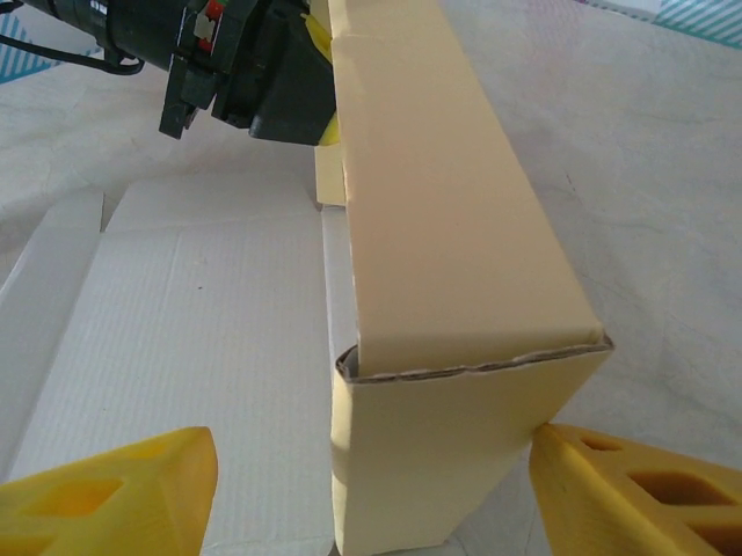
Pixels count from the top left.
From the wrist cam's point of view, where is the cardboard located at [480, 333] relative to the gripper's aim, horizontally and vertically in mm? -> 15 to the right, then 36 up
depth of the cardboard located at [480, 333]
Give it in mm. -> 66
